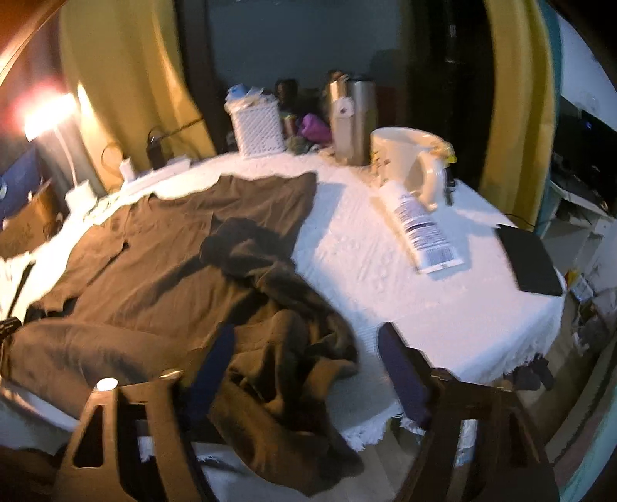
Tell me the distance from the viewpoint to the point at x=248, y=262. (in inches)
Close to 7.1 inches.
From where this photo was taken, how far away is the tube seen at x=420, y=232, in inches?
Around 8.1 inches.
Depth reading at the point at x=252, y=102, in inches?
About 14.9 inches from the camera.
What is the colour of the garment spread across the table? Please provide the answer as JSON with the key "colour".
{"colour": "brown"}
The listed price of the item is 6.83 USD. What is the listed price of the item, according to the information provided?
The listed price of the item is 6.83 USD.
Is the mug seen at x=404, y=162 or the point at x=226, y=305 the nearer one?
The point at x=226, y=305, it seems.
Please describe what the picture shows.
The picture shows a table with a white cloth, on which a garment, a mug, a tube, a basket and a lit lamp are placed, with curtains behind it and two gripper fingers in the foreground.
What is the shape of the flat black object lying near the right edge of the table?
Rectangular with rounded corners
